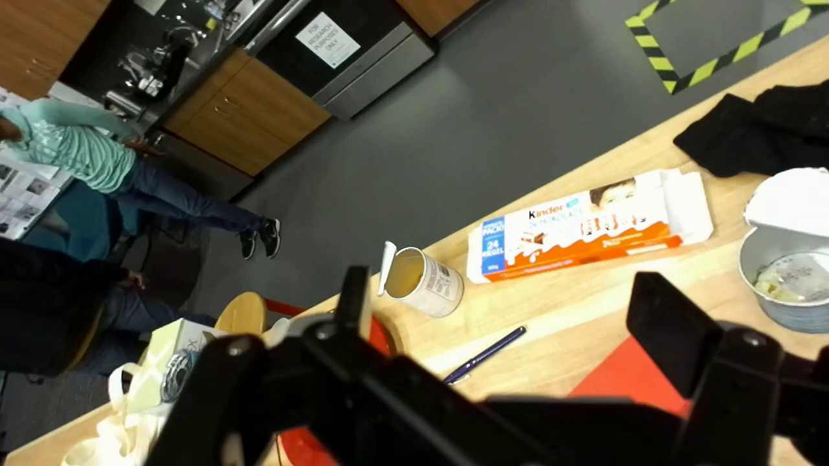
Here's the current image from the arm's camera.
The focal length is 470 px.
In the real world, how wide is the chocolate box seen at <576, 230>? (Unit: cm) ~9.1 centimeters.
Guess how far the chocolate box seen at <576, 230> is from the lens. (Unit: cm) ~58.6 centimeters.
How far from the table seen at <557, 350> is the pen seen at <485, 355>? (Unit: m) ~0.099 meters.
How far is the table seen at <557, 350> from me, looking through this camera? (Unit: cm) ~57.0 centimeters.
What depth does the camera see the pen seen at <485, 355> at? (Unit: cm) ~62.8 centimeters.
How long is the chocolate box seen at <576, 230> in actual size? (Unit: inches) ~12.0 inches.
